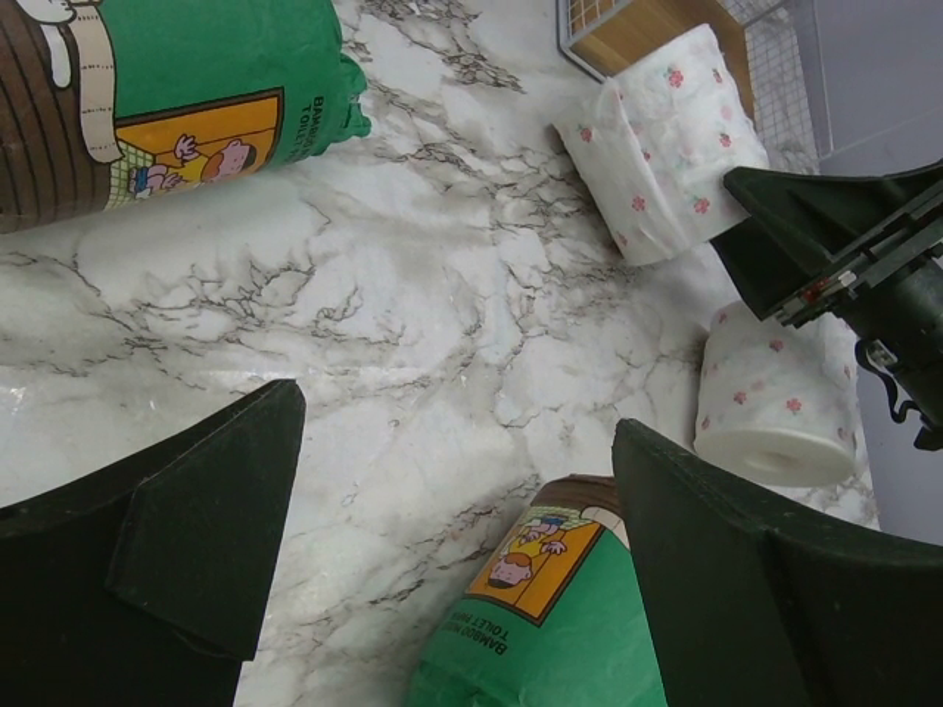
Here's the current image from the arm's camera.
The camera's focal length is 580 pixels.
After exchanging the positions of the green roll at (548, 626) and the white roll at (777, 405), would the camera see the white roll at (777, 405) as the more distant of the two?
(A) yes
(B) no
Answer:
(B) no
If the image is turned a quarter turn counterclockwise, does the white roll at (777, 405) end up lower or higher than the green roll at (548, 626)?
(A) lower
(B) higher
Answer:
(B) higher
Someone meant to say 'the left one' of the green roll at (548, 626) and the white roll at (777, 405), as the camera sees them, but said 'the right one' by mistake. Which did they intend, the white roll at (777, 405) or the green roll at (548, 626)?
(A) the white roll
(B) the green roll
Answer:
(B) the green roll
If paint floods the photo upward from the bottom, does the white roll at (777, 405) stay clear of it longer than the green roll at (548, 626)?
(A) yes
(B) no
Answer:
(A) yes
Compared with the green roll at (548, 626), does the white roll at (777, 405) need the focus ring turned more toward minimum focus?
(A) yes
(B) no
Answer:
(B) no
